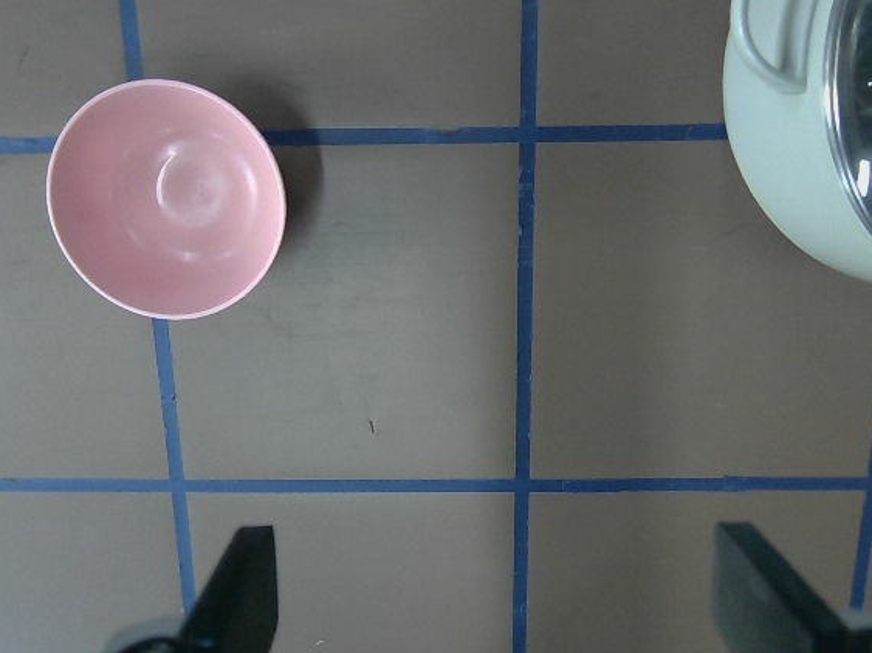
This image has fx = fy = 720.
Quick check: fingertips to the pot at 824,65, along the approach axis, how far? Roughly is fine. 16cm
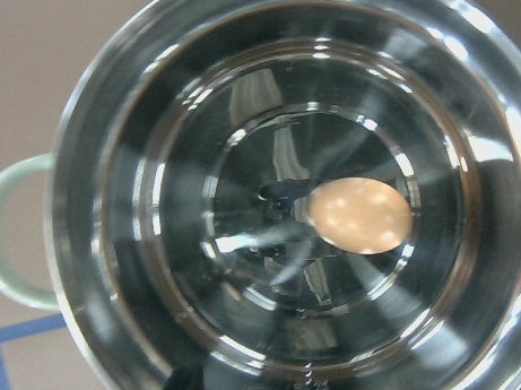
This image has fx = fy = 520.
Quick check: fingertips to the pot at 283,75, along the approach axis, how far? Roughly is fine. 15cm
